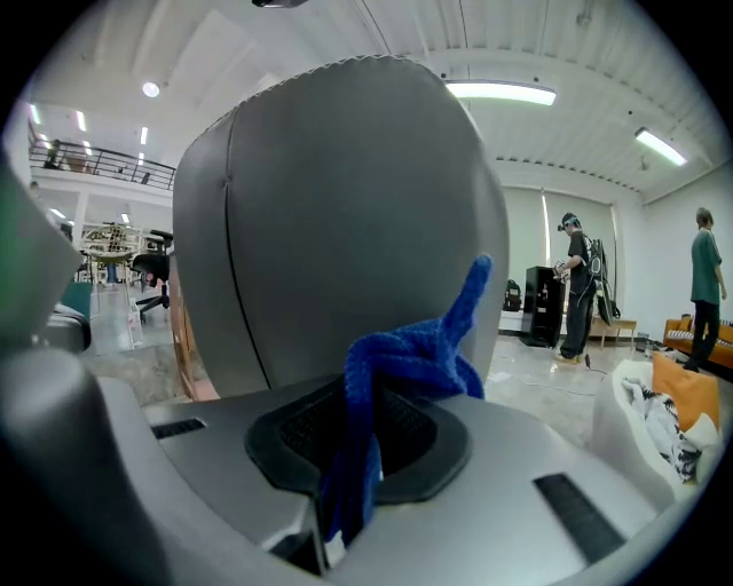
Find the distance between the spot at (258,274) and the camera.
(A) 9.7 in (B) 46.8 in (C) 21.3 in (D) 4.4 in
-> D
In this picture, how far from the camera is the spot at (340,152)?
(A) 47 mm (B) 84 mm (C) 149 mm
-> B
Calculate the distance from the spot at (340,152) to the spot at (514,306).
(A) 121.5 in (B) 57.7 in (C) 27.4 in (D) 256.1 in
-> A
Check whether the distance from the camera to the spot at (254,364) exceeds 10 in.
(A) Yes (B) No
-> B
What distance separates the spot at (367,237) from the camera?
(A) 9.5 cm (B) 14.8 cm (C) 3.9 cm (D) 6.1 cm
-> A
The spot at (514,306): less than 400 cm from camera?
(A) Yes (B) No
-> A
